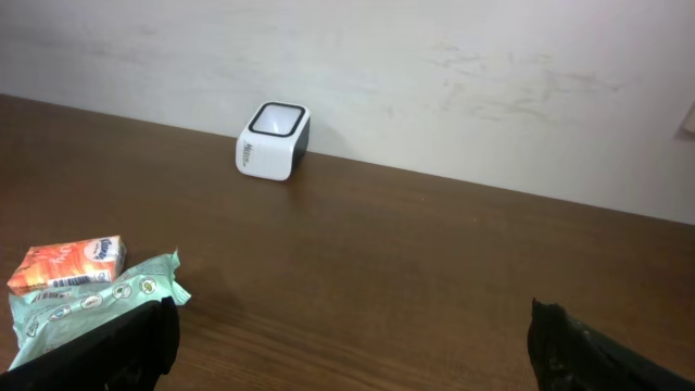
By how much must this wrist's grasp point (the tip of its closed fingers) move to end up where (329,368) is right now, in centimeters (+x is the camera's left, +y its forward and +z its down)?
(1.1, 17.9, 10.1)

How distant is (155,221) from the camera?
42.4 centimetres

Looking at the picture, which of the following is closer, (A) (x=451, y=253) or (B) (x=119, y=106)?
(A) (x=451, y=253)

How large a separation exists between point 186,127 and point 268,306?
1.698ft

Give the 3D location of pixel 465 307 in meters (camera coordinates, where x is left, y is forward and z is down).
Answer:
(-0.120, 0.347, 0.112)

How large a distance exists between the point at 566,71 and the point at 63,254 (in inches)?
25.64

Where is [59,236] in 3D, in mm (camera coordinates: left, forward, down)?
(312, 382, 46)

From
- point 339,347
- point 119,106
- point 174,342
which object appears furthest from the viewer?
point 119,106

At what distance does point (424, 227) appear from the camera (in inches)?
18.53

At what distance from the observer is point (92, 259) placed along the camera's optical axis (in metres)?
0.309

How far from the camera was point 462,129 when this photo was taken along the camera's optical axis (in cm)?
58.2

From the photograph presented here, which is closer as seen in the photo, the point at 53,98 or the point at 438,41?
the point at 438,41

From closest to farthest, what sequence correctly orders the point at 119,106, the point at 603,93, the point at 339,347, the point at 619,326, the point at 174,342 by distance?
the point at 174,342 → the point at 339,347 → the point at 619,326 → the point at 603,93 → the point at 119,106

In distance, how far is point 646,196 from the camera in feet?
1.830

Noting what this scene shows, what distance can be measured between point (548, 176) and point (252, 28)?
0.554 m

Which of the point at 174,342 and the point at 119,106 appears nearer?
the point at 174,342

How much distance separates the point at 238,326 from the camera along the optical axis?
0.986 ft

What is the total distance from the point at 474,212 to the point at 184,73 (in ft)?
1.875

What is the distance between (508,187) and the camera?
605 millimetres

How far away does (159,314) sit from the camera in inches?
3.49

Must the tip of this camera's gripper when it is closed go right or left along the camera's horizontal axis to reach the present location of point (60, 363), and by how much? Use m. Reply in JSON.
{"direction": "left", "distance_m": 0.050}

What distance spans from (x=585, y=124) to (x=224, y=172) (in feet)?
1.850

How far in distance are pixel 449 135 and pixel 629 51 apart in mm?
262

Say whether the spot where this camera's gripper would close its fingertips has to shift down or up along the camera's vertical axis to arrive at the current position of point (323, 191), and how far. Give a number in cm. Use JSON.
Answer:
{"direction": "up", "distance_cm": 3.9}

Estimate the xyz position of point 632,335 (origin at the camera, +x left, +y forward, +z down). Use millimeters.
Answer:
(-278, 337, 136)

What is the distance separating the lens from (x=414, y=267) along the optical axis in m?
0.394

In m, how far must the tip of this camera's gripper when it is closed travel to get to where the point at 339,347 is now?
0.219
